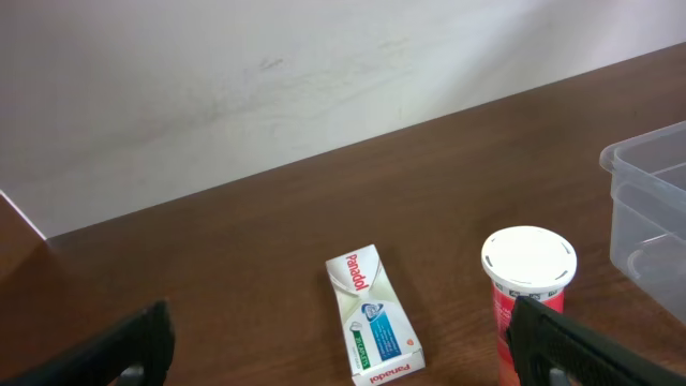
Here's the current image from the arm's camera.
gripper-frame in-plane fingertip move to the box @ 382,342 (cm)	right 2.8, down 13.3
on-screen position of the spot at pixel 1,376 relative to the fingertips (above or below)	below
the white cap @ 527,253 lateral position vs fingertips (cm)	right 7.8
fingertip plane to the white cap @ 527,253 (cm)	4.9
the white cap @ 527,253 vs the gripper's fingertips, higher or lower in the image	higher
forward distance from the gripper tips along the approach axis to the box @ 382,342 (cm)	10.6
